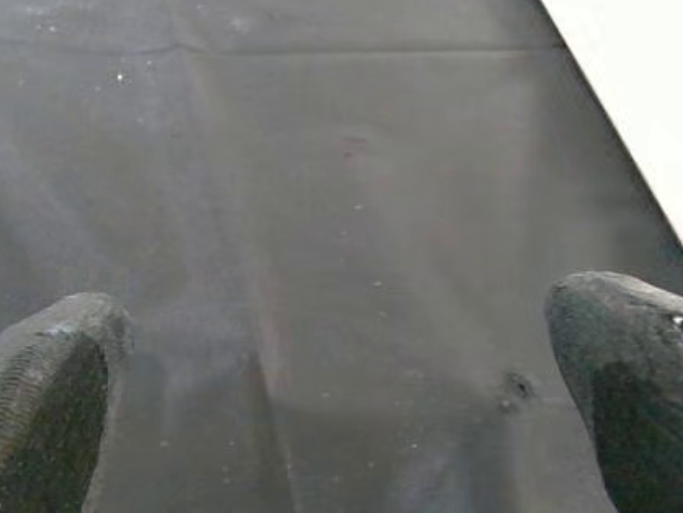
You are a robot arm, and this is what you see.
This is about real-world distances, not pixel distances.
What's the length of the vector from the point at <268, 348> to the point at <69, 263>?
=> Straight line: 0.063 metres.
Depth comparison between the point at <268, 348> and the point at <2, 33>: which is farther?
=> The point at <2, 33>, I'd say.
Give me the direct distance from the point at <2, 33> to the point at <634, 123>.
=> They're about 0.261 metres apart.
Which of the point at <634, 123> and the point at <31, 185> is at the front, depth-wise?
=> Going with the point at <31, 185>.
